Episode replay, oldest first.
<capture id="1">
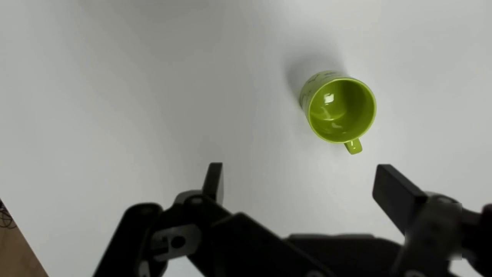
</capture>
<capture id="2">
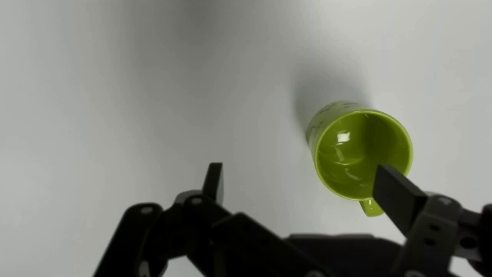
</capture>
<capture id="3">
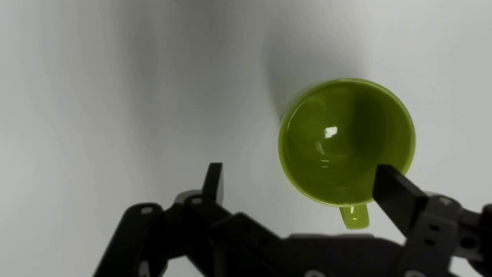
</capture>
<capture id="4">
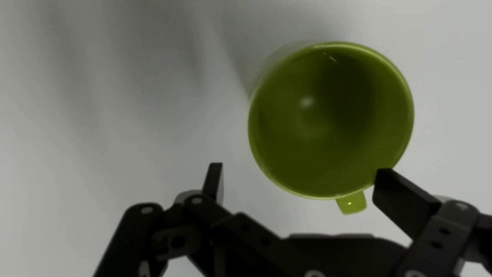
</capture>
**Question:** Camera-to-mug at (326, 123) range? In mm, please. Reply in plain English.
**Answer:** From the viewpoint of this photo, the mug at (326, 123) is 239mm away.

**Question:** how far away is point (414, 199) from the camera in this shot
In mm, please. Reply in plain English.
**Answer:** The scene depth at point (414, 199) is 125mm.

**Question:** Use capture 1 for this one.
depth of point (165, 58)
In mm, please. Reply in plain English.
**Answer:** The distance between the lens and point (165, 58) is 439mm.

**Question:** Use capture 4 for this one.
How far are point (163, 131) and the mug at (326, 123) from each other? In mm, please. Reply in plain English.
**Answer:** Measured point to point, point (163, 131) and the mug at (326, 123) are 143mm apart.

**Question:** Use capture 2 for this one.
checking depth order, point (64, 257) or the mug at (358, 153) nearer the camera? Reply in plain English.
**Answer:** Of point (64, 257) and the mug at (358, 153), the lower depth value goes to the mug at (358, 153).

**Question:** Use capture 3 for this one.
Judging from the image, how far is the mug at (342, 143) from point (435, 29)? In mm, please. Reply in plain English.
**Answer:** The actual distance between the mug at (342, 143) and point (435, 29) is close to 124mm.

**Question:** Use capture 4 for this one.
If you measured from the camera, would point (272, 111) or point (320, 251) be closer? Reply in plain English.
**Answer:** Checking point (272, 111) against point (320, 251), the one with less depth is point (320, 251).

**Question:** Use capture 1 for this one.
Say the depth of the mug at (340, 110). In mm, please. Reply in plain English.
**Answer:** The range from the camera to the mug at (340, 110) is 449mm.

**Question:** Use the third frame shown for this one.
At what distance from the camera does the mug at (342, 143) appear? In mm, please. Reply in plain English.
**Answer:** Looking through the camera, the mug at (342, 143) is about 271mm away.

